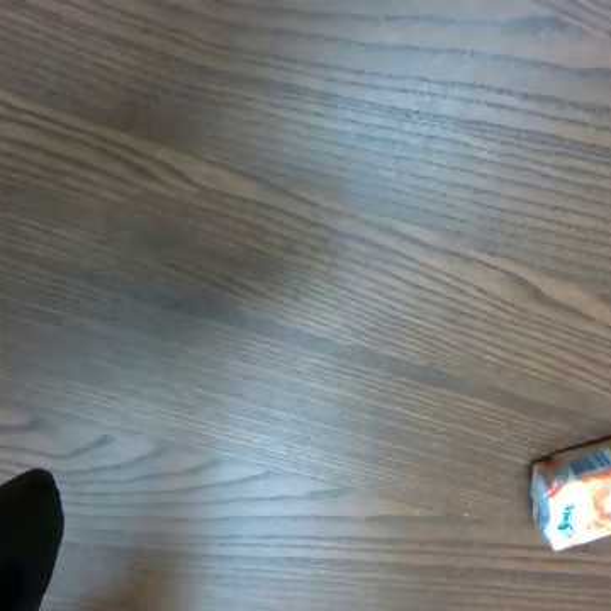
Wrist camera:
**Question:** how far is the hand from the snack packet at column 588, row 482 at the finger tips
**Answer:** 28.1 centimeters

